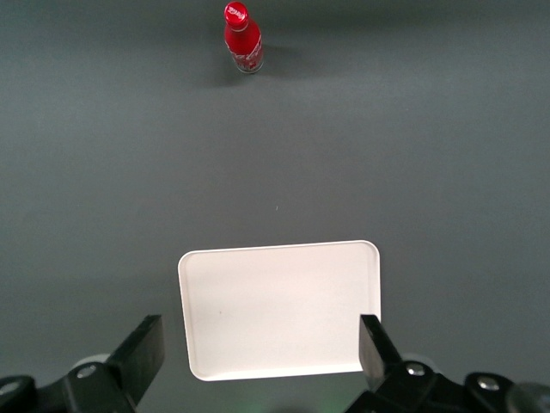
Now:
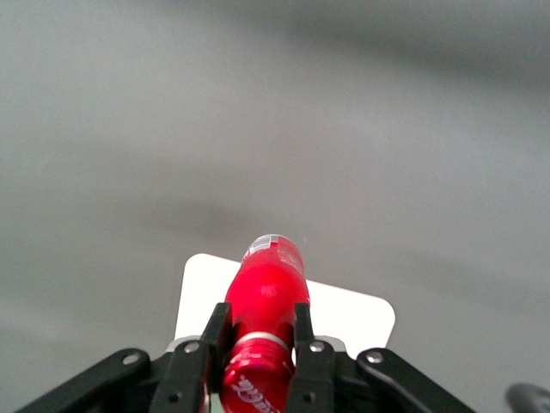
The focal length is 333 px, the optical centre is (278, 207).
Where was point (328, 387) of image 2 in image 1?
on the gripper
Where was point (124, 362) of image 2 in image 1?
on the gripper
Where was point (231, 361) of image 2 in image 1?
moved
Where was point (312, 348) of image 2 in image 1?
on the gripper
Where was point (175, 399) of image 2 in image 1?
on the gripper
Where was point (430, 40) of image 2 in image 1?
out of view
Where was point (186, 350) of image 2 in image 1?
on the gripper
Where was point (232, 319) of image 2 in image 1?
on the gripper
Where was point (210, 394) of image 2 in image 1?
on the gripper
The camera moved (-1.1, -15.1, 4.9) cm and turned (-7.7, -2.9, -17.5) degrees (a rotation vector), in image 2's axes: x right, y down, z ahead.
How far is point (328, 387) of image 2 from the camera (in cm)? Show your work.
Same point in image 1: it moves with the camera, so can't triangulate
Depth by eye ≈ 8.1 cm
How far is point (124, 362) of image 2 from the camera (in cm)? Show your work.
Same point in image 1: it moves with the camera, so can't triangulate
Depth by eye ≈ 10.1 cm
